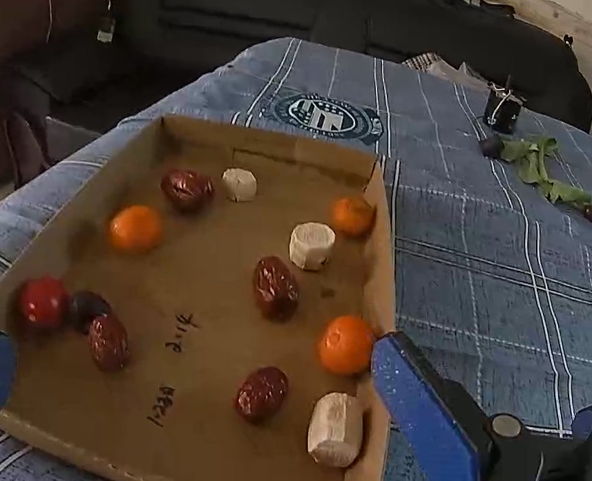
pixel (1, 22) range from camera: 105 cm
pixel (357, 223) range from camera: 32 cm
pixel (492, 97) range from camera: 60 cm
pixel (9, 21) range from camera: 108 cm
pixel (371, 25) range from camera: 130 cm
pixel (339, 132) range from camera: 49 cm
